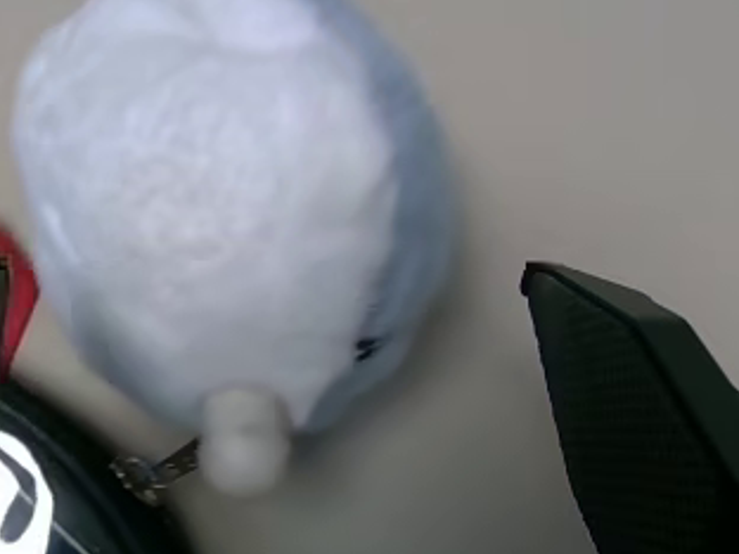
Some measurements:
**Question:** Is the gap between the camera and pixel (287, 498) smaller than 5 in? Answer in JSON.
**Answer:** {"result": false}

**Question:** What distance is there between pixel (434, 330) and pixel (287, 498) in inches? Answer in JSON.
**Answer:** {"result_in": 1.9}

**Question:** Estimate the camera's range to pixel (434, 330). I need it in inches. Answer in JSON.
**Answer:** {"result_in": 8.2}

